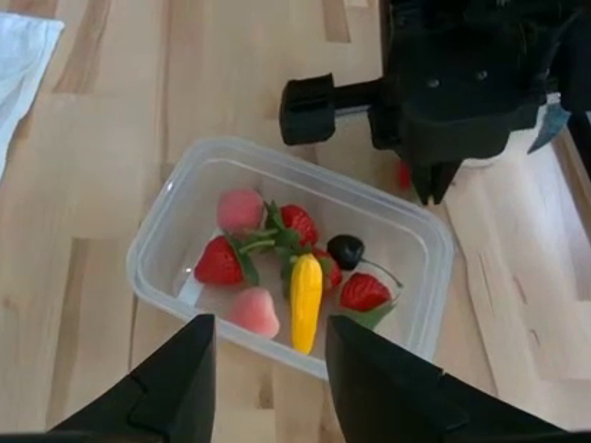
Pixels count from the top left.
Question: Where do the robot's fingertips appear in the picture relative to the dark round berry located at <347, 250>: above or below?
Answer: below

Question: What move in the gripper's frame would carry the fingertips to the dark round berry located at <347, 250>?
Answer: 60 mm to the right / 48 mm down / 192 mm forward

